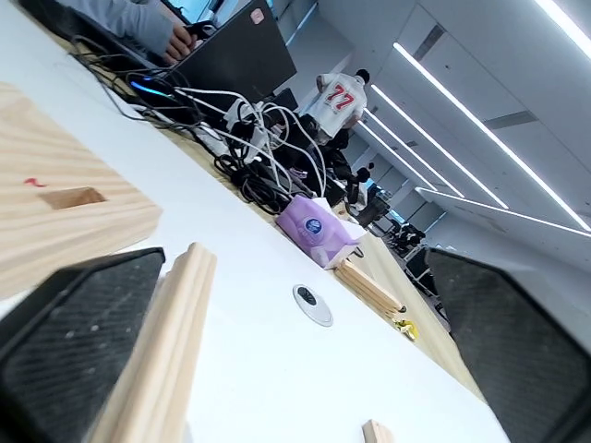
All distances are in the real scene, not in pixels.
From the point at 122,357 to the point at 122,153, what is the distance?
0.265m

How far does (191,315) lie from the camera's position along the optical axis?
14.6 cm

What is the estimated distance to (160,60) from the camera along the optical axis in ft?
2.250

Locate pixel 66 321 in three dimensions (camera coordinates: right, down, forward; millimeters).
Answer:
(-44, 16, 54)

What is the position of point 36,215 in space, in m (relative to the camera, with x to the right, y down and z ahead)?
(-0.114, -0.010, 0.123)

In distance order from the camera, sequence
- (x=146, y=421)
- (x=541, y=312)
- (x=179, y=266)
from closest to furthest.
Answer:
(x=541, y=312) → (x=146, y=421) → (x=179, y=266)

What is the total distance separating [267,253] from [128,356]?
0.256 metres

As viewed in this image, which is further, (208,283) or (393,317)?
(393,317)

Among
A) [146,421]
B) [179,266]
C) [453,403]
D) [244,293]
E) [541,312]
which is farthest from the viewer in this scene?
[453,403]

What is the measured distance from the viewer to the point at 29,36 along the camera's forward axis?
1.095 ft

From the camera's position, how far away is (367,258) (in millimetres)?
838

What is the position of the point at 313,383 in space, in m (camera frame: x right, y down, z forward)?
(0.013, 0.107, 0.205)

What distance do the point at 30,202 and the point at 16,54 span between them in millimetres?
281

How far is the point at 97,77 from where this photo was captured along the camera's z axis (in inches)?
15.38

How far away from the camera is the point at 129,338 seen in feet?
0.242

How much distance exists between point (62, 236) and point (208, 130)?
444 millimetres

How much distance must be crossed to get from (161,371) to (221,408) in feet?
0.152

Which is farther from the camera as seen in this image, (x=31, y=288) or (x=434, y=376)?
(x=434, y=376)

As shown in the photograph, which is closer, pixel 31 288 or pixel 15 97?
pixel 31 288

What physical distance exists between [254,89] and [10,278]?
0.734 m

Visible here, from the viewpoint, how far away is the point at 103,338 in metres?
0.064

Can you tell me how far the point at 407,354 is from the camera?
386mm

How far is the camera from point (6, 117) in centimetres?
15.7
